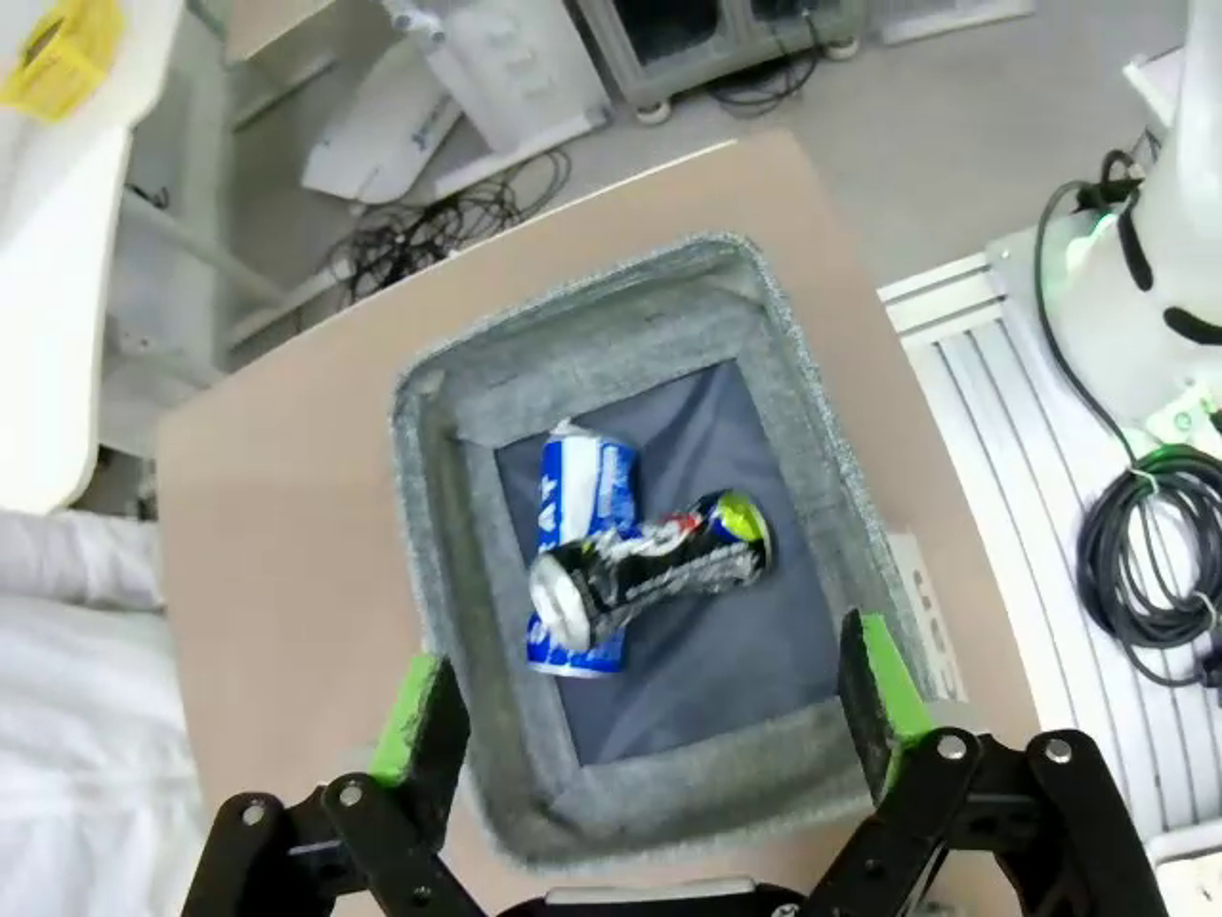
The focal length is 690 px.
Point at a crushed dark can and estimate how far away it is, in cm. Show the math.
Position in the image: (592, 583)
Opposite edges: (537, 612), (764, 521)
Size in the image = √((764 − 537)² + (612 − 521)²) = 245 px
Physical size ≈ 12.0 cm
Depth = focal length × physical size ÷ size in the image = 690 × 12.0 ÷ 245 = 33.8 cm
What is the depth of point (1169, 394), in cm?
37.3
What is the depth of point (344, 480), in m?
0.46
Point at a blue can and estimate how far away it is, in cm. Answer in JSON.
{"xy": [587, 472], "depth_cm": 35.6}
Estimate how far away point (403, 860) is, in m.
0.08
